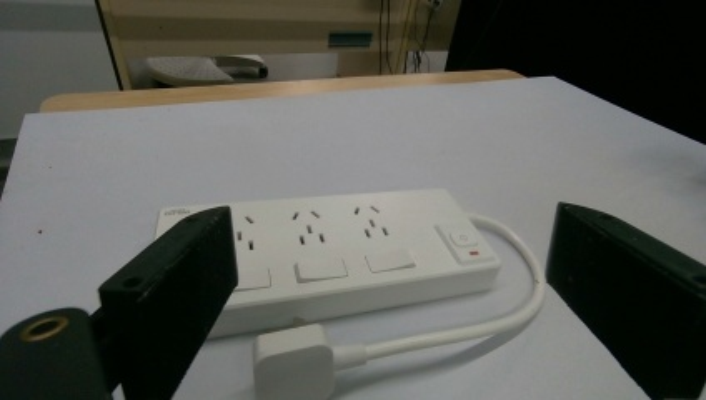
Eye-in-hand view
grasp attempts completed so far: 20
Estimate depth: the plug seen at 297,359. (in mm) 161 millimeters
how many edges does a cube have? twelve edges
Compute the norm of the vector from the power strip seen at 333,250 to the spot at 79,227. (in mm) 176 millimeters
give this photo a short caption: white power strip between gripper fingers
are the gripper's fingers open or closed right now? the gripper's fingers are wide open.
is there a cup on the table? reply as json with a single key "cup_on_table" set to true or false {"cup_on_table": false}
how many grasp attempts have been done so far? 20 grasp attempts have been completed so far.
